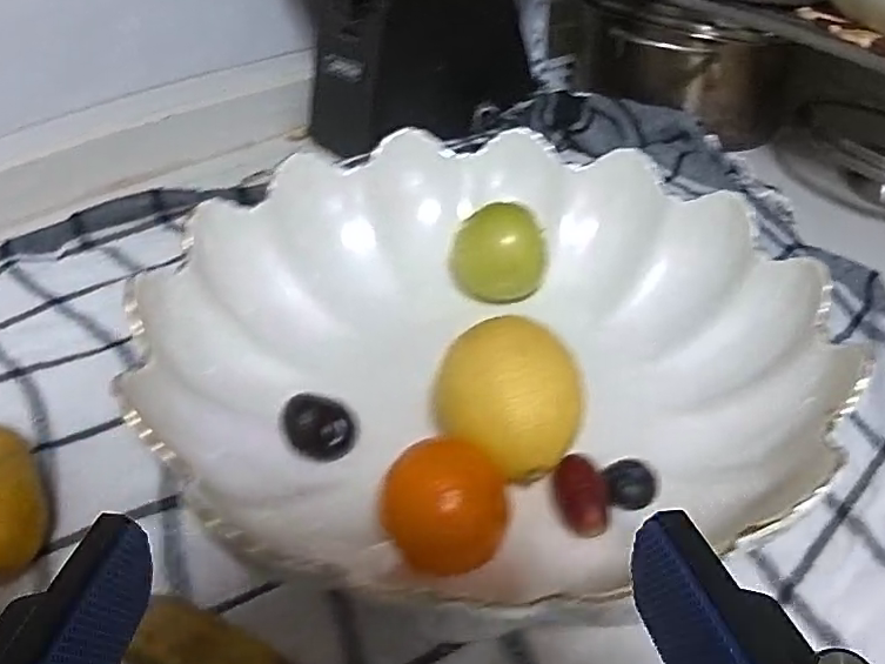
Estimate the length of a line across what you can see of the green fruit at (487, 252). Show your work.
Physical size ≈ 4.6 cm
Edge pixels: (451, 252), (545, 252)
Apparent size = 545 - 451 = 94 px
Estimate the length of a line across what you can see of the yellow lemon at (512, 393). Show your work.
Physical size ≈ 5.6 cm
Edge pixels: (448, 348), (574, 436)
Apparent size = sqrt((574 - 448)^2 + (436 - 348)^2) = 154 px
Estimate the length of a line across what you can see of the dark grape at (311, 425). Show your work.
Physical size ≈ 2.9 cm
Edge pixels: (282, 415), (355, 440)
Apparent size = sqrt((355 - 282)^2 + (440 - 415)^2) = 77 px
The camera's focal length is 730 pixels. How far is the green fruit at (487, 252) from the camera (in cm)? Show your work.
Depth = focal length * physical size / apparent size = 730 * 4.6 / 94 = 35.7 cm
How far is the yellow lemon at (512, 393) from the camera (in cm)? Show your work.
Depth = focal length * physical size / apparent size = 730 * 5.6 / 154 = 26.5 cm
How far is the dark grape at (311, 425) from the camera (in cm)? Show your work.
Depth = focal length * physical size / apparent size = 730 * 2.9 / 77 = 27.5 cm
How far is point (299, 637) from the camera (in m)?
0.23
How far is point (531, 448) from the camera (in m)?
0.24
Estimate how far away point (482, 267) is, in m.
0.35
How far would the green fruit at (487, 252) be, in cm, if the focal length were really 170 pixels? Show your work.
Depth = focal length * physical size / apparent size = 170 * 4.6 / 94 = 8.3 cm
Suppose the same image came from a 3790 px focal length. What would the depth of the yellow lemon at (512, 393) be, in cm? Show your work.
Depth = focal length * physical size / apparent size = 3790 * 5.6 / 154 = 137.8 cm
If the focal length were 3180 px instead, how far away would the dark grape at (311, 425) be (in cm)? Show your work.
Depth = focal length * physical size / apparent size = 3180 * 2.9 / 77 = 119.8 cm
